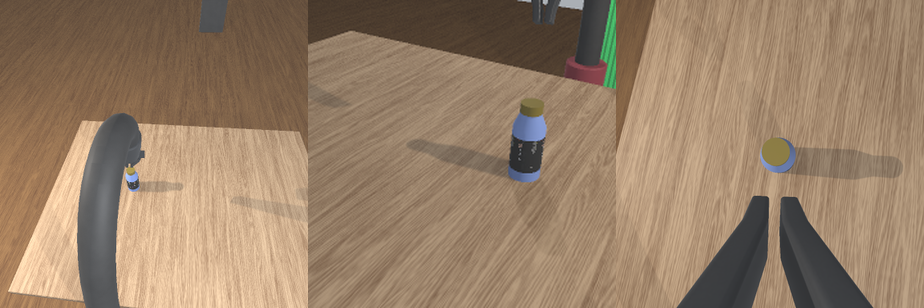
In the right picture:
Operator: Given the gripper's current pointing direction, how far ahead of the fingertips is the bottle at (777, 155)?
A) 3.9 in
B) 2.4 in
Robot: A
